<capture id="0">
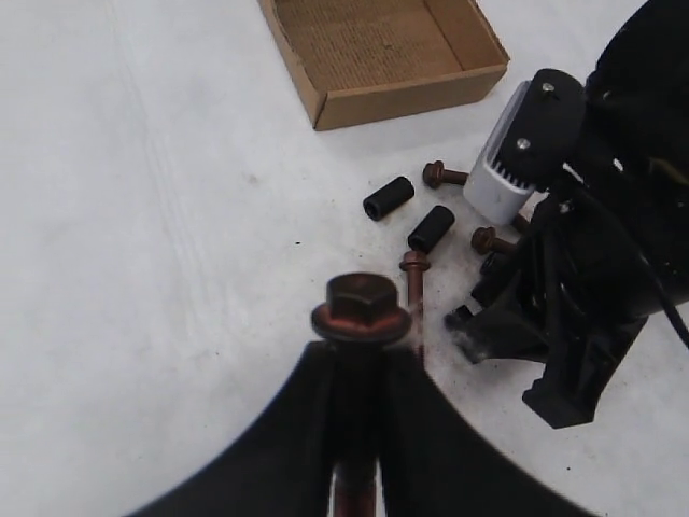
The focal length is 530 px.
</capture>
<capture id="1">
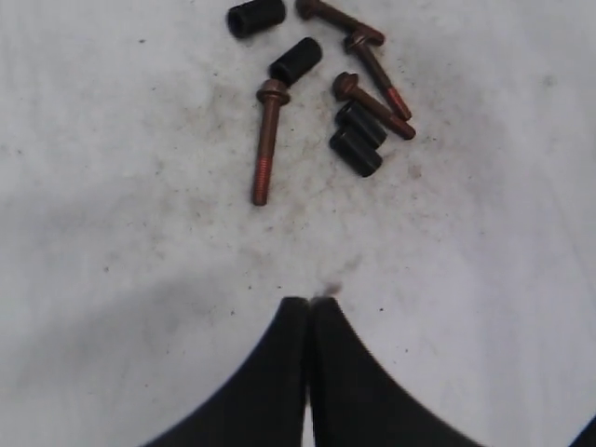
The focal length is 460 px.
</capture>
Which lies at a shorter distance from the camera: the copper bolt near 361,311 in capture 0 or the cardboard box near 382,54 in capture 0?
copper bolt
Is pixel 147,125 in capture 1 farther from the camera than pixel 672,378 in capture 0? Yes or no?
No.
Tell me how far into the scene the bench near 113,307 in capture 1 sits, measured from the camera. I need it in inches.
8.5
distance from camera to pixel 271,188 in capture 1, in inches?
10.9
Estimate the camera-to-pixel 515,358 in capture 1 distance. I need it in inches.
13.6
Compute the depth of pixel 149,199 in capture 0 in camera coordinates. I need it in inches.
13.2
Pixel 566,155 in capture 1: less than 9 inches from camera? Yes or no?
No.
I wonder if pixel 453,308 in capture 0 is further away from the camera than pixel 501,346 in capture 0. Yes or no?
Yes.
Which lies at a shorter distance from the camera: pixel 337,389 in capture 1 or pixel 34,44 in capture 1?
pixel 337,389 in capture 1
